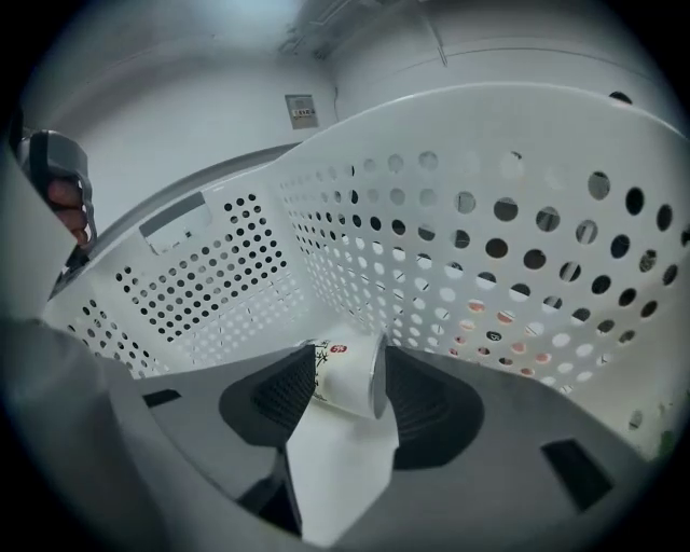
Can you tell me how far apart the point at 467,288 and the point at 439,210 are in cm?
4.3

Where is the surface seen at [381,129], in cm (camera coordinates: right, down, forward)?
(1.9, -7.8, 7.2)

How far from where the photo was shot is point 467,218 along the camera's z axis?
0.067 meters

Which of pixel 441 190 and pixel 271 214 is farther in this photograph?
pixel 271 214

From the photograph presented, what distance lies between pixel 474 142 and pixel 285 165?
0.152m

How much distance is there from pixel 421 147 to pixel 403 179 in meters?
0.023

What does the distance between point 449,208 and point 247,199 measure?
196 mm

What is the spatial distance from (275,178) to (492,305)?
0.716ft

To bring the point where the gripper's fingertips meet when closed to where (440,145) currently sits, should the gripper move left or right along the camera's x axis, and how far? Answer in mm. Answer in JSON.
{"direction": "right", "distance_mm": 59}

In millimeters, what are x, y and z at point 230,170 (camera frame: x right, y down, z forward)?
(-1536, -1321, 1672)

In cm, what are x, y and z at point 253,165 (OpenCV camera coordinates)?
(-128.5, -146.3, 184.3)

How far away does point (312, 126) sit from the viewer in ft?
6.766

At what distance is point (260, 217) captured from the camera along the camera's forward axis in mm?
176

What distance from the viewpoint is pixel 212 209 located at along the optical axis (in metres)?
0.142

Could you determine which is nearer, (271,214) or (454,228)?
(454,228)

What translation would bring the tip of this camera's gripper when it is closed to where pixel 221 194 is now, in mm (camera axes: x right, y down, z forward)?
(-131, -137, 37)

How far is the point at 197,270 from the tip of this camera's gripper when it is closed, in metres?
0.175

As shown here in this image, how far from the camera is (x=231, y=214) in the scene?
6.12 inches

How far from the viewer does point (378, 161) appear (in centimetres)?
7.5

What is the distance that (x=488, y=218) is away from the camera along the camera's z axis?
0.068m

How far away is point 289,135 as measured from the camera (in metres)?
1.918

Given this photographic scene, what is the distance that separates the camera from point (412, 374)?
0.070m

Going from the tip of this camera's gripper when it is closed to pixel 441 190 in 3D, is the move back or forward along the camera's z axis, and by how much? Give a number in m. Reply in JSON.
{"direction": "back", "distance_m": 0.040}

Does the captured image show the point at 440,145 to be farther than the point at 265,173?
No

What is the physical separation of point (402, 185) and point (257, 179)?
0.554 feet
